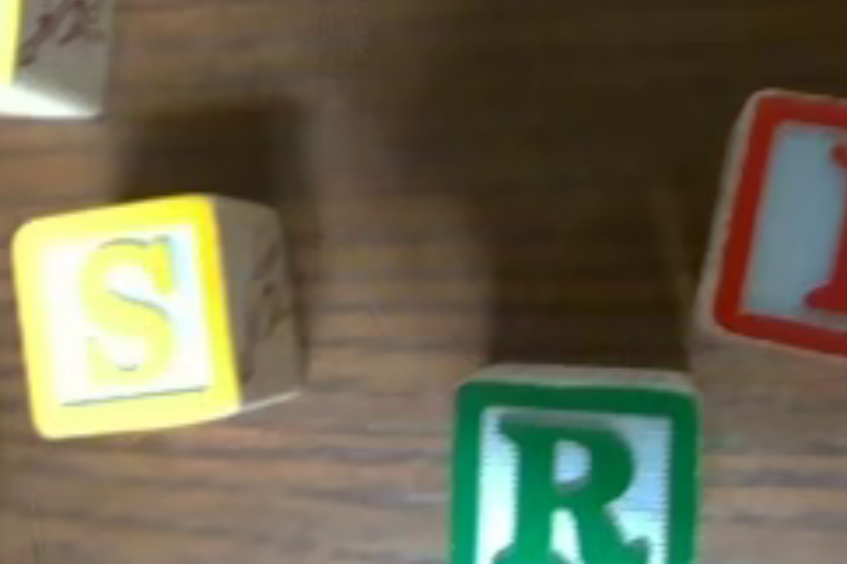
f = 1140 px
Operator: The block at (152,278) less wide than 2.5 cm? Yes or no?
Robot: No
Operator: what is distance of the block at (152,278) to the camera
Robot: 15.2 cm
